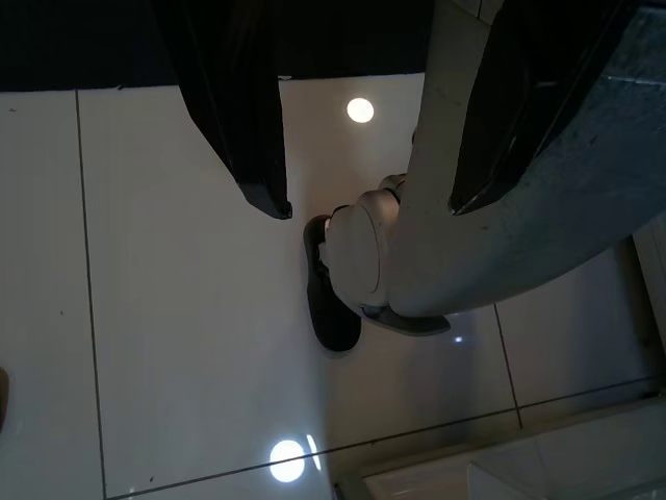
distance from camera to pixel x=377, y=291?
11.2 inches
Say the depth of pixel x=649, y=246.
25.9 inches
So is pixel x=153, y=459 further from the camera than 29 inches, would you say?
no
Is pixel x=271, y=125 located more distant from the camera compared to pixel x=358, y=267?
no
